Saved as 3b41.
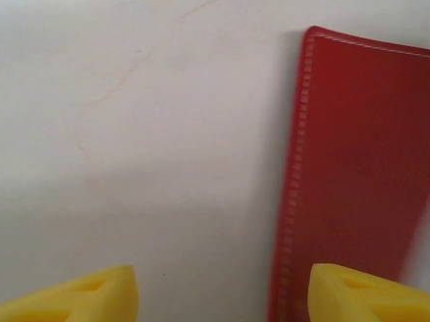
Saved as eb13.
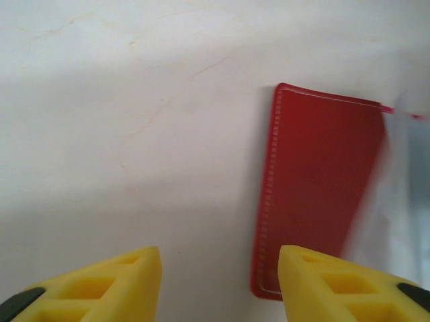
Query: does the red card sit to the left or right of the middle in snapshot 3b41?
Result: right
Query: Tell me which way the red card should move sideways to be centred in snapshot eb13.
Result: left
